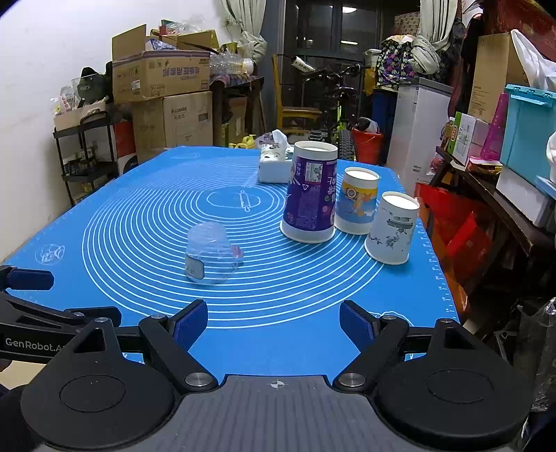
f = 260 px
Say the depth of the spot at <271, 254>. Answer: About 32.2 cm.
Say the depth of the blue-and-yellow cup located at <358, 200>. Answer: About 34.2 cm.
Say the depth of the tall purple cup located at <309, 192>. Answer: About 31.1 cm.
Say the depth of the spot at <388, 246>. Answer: About 30.3 cm.
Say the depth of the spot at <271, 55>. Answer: About 190.3 cm.
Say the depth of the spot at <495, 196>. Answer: About 55.8 cm.
